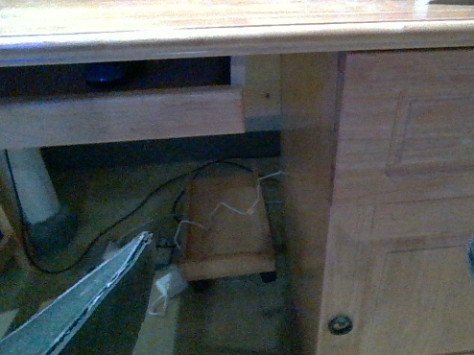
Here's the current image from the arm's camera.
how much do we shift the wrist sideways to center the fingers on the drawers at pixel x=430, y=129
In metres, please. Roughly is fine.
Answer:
right 0.16 meters
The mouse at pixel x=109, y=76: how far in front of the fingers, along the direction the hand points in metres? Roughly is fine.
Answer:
0.29 meters
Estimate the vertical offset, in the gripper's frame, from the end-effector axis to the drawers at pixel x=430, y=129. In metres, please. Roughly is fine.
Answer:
down 0.11 meters
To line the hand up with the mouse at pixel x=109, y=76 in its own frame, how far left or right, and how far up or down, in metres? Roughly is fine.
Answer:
left 0.17 meters; down 0.05 meters
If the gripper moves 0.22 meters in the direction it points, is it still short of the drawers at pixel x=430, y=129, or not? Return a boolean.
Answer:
true
